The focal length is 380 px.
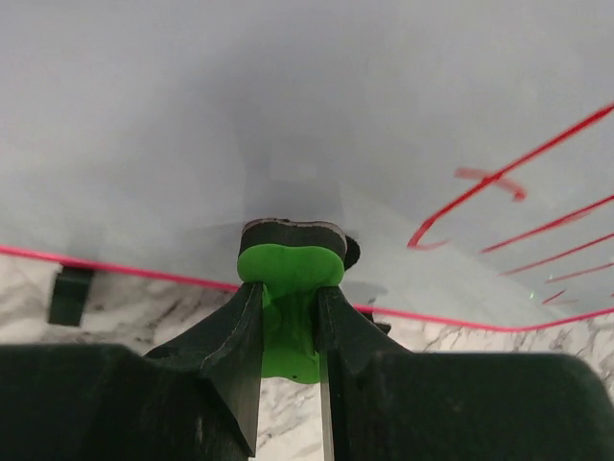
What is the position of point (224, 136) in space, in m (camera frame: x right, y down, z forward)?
(-0.023, -0.026, 0.100)

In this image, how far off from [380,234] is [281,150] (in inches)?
2.21

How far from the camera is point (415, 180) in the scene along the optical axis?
115mm

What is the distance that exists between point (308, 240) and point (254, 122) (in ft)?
0.15

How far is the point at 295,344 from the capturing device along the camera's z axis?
0.14 metres

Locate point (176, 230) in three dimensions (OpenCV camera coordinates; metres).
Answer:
(-0.050, -0.002, 0.140)

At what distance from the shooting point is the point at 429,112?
94 mm

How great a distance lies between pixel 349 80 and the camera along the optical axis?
0.281 feet

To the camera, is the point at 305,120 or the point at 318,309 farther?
the point at 318,309

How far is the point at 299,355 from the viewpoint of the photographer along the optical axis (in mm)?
147

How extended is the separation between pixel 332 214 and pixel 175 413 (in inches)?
3.56

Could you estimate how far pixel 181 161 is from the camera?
10.8 cm

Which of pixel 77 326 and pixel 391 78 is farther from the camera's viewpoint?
pixel 77 326

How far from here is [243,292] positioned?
0.406 feet

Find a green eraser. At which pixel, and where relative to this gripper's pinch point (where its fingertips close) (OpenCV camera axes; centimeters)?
(291,273), offset (0.0, -0.5, -1.8)

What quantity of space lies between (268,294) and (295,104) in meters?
0.07

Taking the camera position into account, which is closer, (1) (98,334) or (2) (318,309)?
(2) (318,309)

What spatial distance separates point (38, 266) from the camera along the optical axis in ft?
0.55
